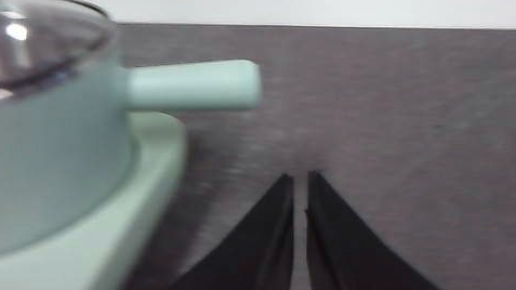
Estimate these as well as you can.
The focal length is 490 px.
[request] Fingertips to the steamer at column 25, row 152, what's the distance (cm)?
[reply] approx. 17.8 centimetres
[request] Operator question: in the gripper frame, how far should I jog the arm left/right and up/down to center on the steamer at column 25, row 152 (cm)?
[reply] 13.4 centimetres to the left; 5.0 centimetres down
